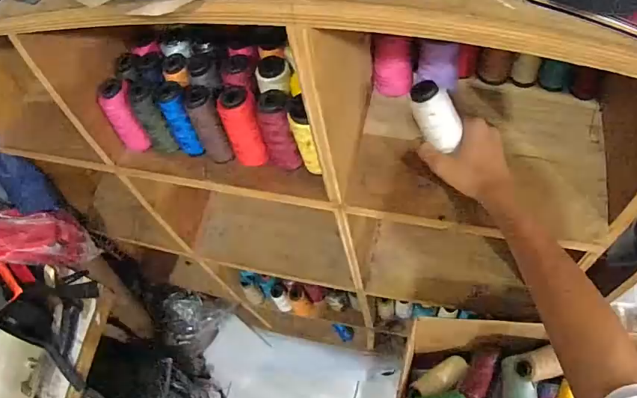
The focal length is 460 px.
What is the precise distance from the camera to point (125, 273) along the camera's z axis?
4.274 feet

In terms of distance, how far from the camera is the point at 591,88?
21.42 inches

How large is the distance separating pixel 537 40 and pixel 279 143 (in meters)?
0.333

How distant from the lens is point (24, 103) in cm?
76.3

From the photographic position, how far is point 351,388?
1419 mm

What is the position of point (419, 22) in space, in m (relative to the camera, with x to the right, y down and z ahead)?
(0.065, -0.119, 0.288)

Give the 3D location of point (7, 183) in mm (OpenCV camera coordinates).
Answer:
(-644, -34, 788)

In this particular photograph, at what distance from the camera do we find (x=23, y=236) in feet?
2.699

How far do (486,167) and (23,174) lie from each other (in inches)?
33.64

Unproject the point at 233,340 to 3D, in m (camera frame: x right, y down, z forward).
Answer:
(-0.312, 0.495, 1.573)

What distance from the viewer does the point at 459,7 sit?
276 mm

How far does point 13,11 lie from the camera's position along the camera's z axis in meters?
0.395

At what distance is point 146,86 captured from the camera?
1.777ft

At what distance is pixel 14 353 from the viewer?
0.705 m
